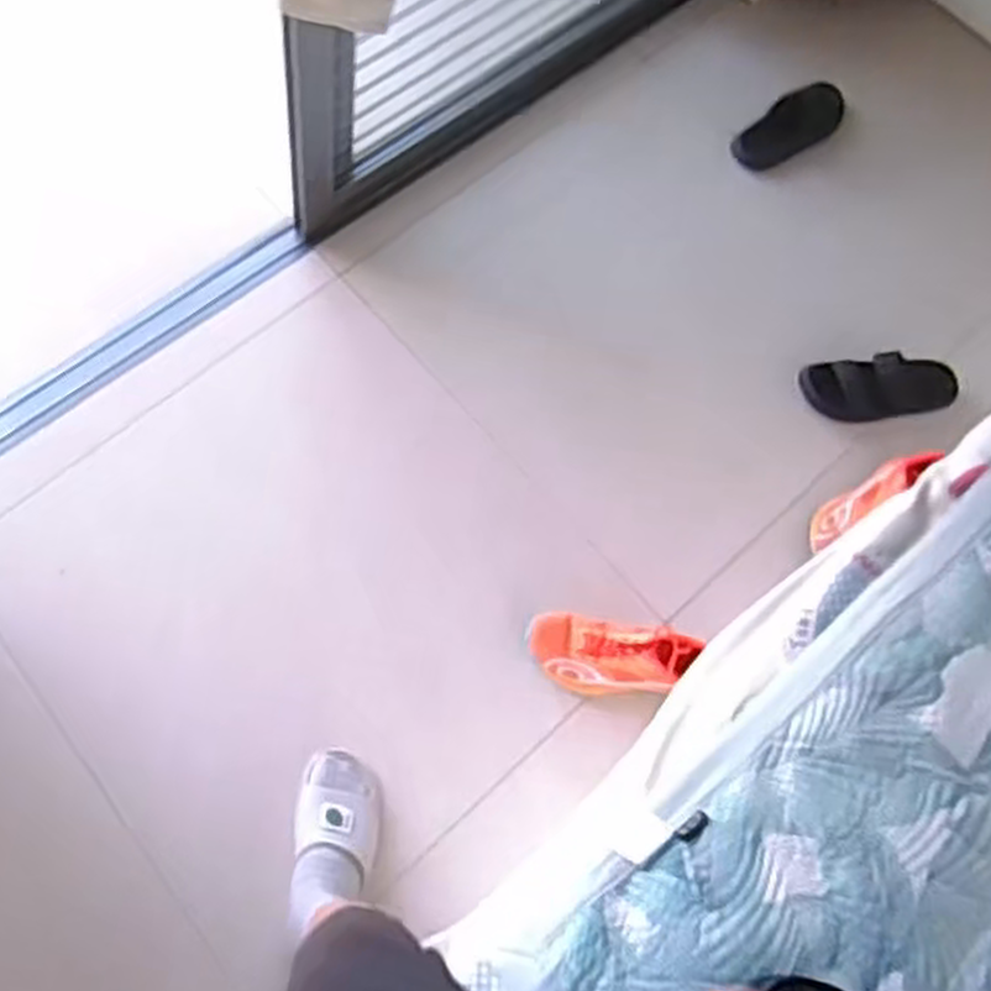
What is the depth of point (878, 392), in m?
1.64
